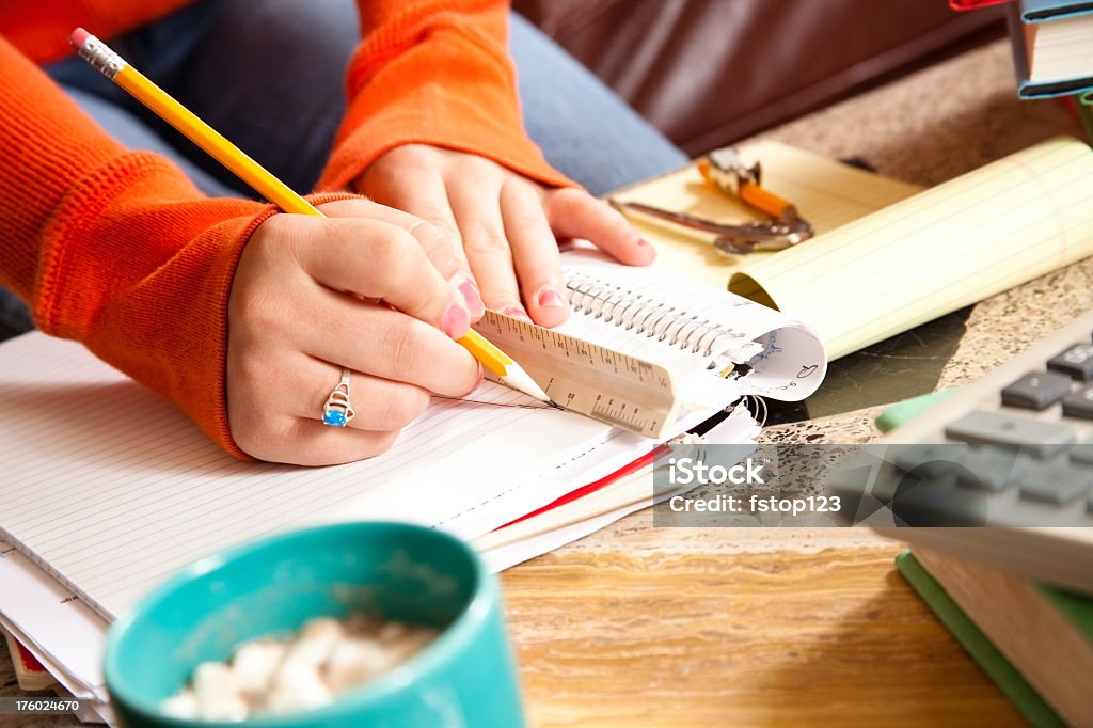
What does the yellow pencil at (x=259, y=178) measure lengthwise? 19.1 centimeters
Next: the teal mug at (x=326, y=591) or the yellow pencil at (x=259, y=178), which is closer to the camera? The teal mug
How far should the jaws open to grab the yellow pencil at (x=259, y=178)? 0.6 centimeters
